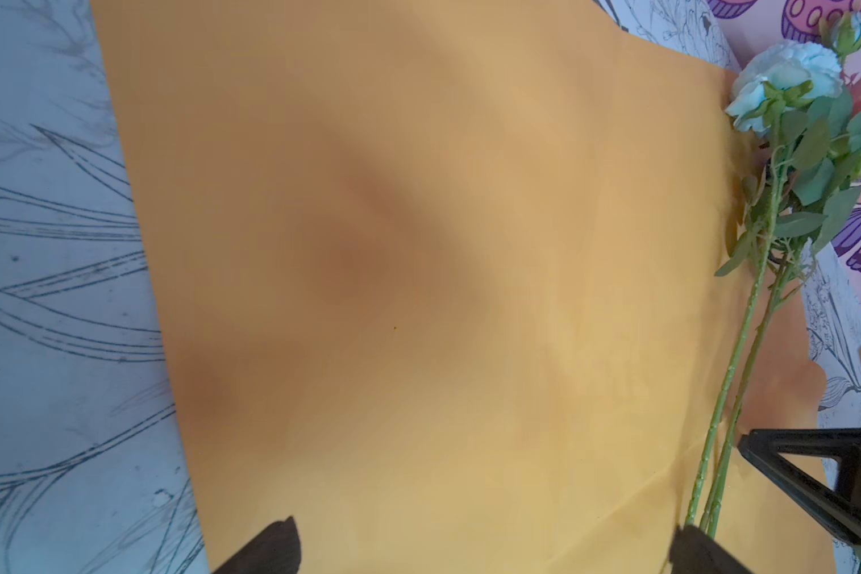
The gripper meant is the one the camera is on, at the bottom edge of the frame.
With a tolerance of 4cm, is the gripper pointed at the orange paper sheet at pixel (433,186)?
no

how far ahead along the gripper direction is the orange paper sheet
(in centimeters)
12.3cm

